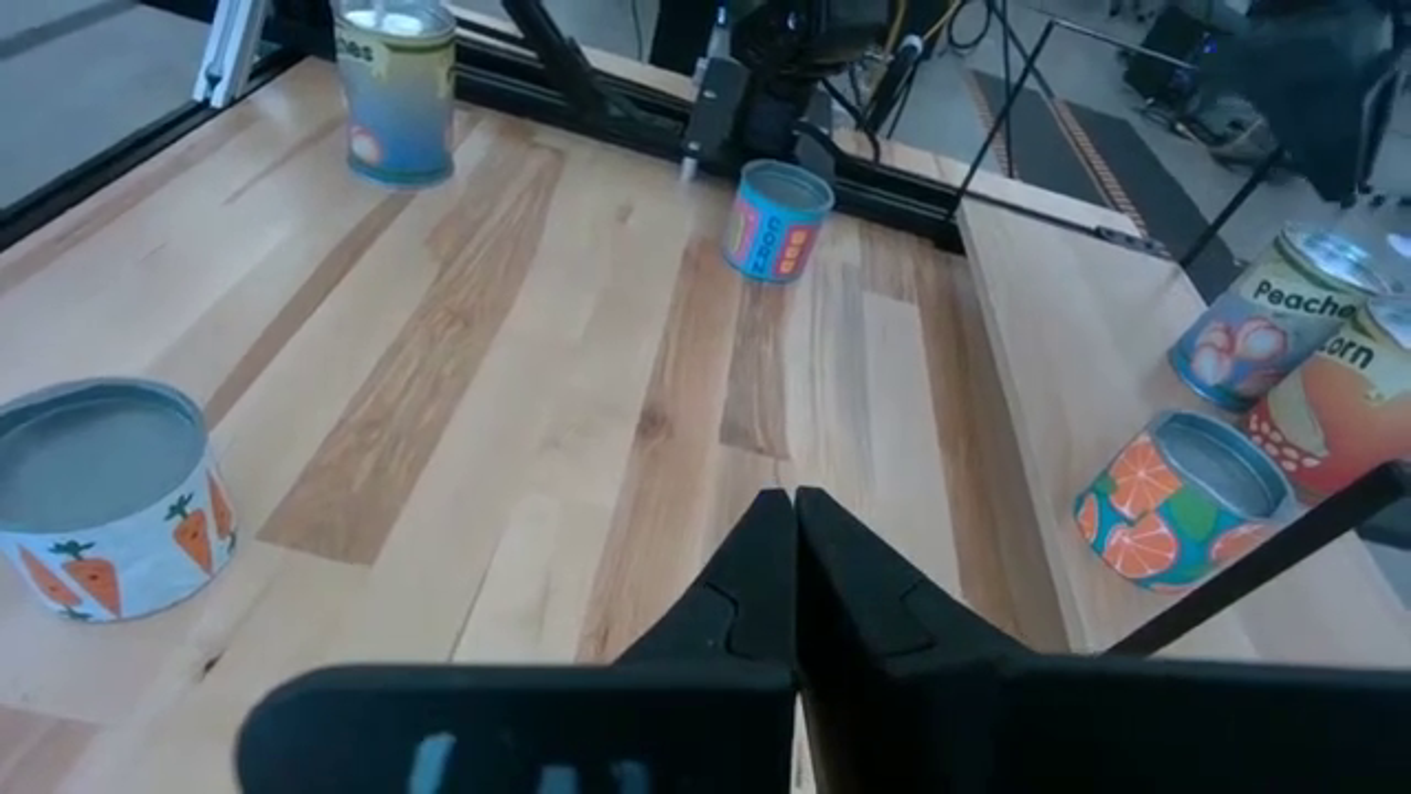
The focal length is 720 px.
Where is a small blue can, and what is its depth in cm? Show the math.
Position in the image: (785, 197)
Opposite edges: (764, 279), (792, 165)
Apparent size = sqrt((792 - 764)**2 + (279 - 165)**2) = 117 px
Actual size ~ 8.3 cm
Distance = focal length * actual size / apparent size = 720 * 8.3 / 117 = 51.1 cm
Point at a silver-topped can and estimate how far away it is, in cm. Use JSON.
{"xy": [1310, 283], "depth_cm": 41.0}
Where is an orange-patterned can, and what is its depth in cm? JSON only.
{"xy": [1330, 422], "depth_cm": 39.0}
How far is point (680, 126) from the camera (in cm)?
58.7
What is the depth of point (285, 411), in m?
0.335
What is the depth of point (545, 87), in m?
0.588
